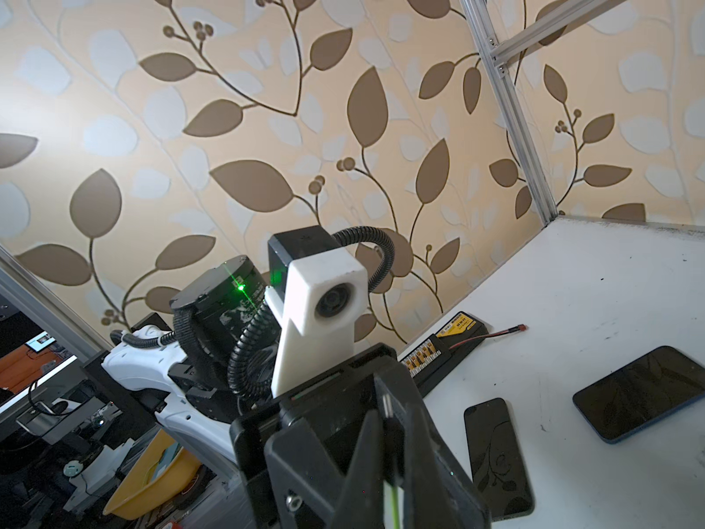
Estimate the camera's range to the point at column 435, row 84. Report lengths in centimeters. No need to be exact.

65 cm

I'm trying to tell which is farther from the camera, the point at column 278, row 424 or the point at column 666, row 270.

the point at column 666, row 270

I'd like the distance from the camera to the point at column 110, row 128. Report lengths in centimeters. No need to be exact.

57 cm

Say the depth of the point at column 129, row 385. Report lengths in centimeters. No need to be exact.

37 cm

